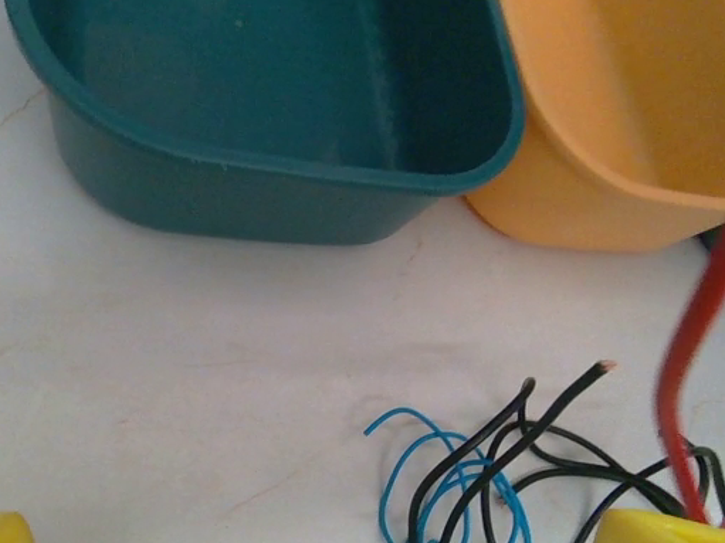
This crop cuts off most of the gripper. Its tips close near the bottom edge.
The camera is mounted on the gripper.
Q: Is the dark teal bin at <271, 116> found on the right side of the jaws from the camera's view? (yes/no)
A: No.
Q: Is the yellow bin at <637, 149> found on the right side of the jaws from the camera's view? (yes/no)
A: Yes.
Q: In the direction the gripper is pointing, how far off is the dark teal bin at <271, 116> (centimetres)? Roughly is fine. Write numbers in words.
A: Eighteen centimetres.
